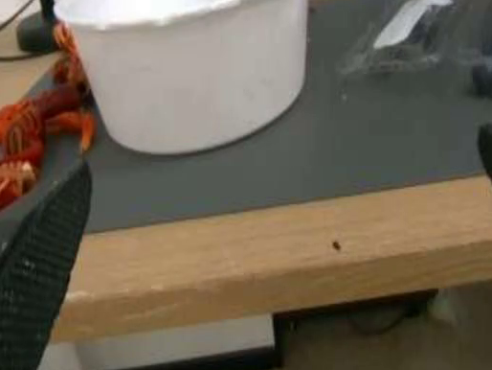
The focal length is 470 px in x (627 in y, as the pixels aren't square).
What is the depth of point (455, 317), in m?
1.166
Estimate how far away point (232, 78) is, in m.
0.337
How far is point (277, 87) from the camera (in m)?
0.367
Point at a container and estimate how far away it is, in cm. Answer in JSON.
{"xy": [190, 36], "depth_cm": 31.4}
